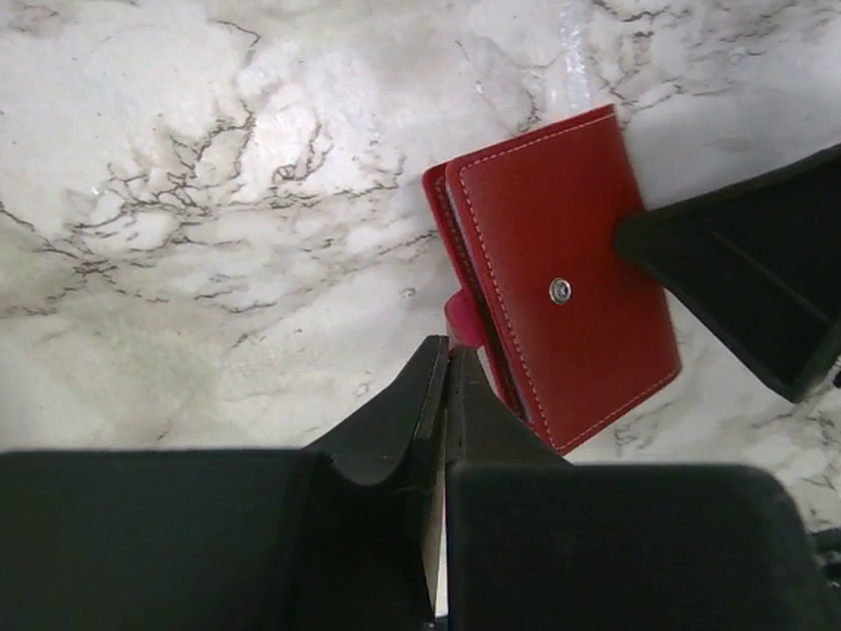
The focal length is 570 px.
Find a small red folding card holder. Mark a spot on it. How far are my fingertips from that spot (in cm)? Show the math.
Where the fingertips would meet: at (446, 359), depth ≈ 14.9 cm
Small red folding card holder: at (573, 324), depth ≈ 19.4 cm
Ahead = object depth - fingertip depth = 19.4 - 14.9 = 4.5 cm
Right of the fingertips ≈ 4.1 cm
Down from the fingertips ≈ -0.6 cm
Straight-line distance = √(ahead² + right² + down²) = √(4.5² + 4.1² + (-0.6)²) = 6.1 cm
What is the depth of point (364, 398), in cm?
23.0
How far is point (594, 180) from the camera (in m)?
0.196
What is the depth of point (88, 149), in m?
0.201
